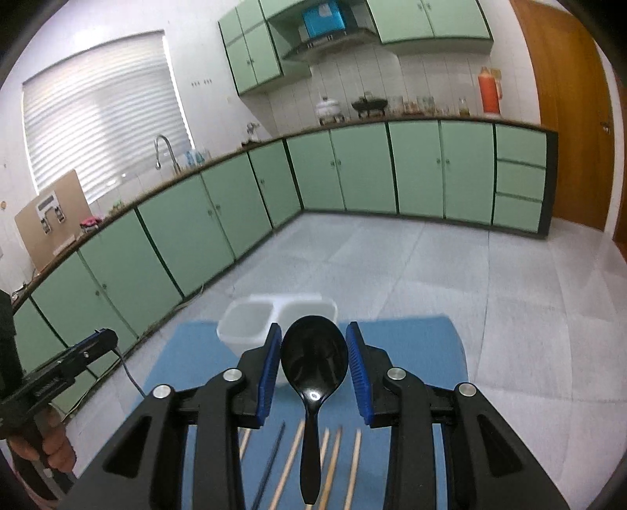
Question: which is nearer, the black plastic spoon at 314,359 or the holder at 250,320
Answer: The black plastic spoon

Question: Need the closer of point 342,199 and the mat at 411,345 to the camera.
Answer: The mat at 411,345

Question: Taking point 466,355 as the reference, how far behind it is point 322,112 in depth? Use cm.
Answer: 99.5 centimeters

Question: What's the z-distance of point 258,119 from the camera? Use cm.
Answer: 225.2 centimeters

Question: What's the distance between the holder at 250,320 and the black plastic spoon at 314,359? Use cm.
Answer: 23.7 centimeters

Question: Tell me how far into the scene point 415,385 sits, measured from the camera. Use cm.
Answer: 6.8 centimeters

